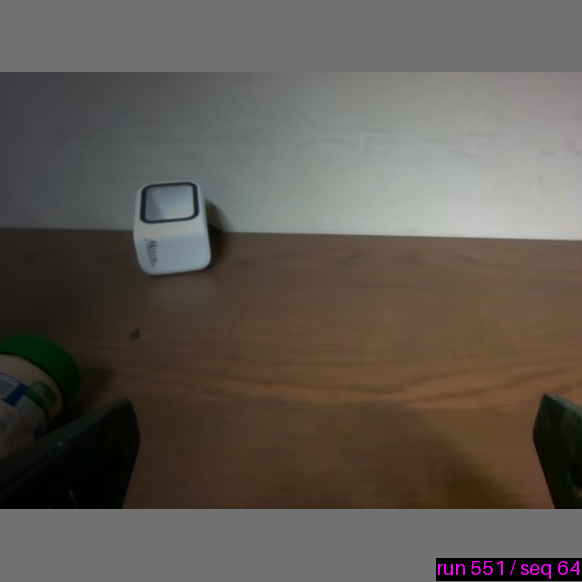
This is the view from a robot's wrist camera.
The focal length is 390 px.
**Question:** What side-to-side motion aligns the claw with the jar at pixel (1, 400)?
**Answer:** Left by 20.3 cm

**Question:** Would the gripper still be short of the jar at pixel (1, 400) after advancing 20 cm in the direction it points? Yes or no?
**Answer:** No

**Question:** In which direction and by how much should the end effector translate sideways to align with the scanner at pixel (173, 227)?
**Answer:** Left by 19.3 cm

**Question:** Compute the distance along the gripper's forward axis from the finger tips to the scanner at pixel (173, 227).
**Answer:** Around 38.9 cm

